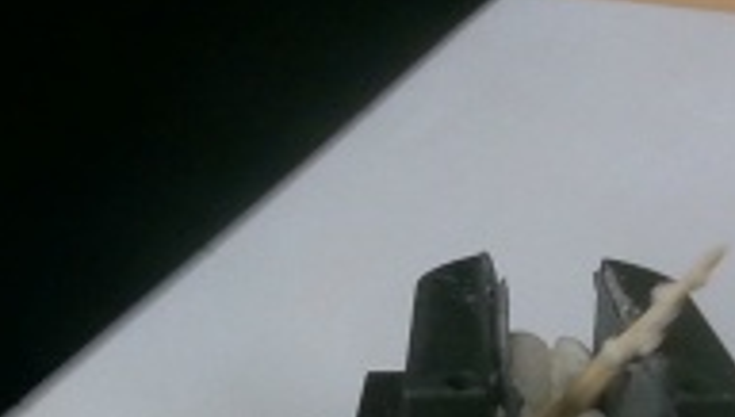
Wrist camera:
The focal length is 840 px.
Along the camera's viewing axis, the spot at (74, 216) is 808 mm out.
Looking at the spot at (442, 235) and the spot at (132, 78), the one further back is the spot at (132, 78).
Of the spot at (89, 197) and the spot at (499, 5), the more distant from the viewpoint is the spot at (89, 197).
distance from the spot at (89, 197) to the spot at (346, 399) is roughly 547 mm
